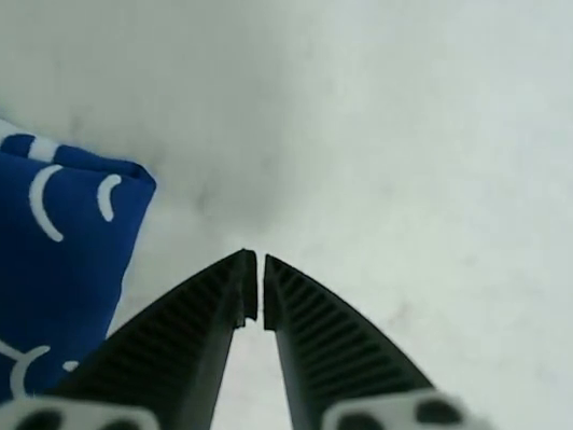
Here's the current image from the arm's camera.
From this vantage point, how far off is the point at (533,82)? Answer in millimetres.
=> 141 millimetres
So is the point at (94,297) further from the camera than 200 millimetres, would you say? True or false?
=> false
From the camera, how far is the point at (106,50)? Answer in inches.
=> 5.2 inches
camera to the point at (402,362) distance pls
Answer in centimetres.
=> 9.3 centimetres
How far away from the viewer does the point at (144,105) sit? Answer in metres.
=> 0.137 metres
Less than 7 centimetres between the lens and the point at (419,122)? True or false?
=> false
